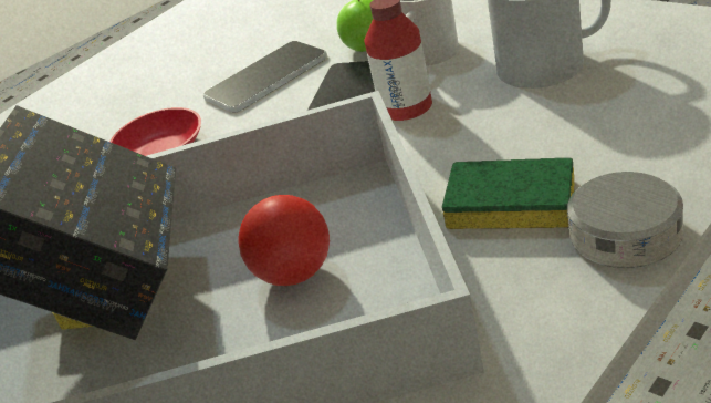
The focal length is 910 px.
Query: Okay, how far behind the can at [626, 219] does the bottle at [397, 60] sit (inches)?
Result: 8.2 in
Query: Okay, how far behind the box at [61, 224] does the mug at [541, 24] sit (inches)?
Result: 11.4 in
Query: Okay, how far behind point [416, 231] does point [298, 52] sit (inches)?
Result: 12.9 in
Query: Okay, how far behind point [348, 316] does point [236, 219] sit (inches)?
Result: 5.4 in
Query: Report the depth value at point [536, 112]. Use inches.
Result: 35.5 in
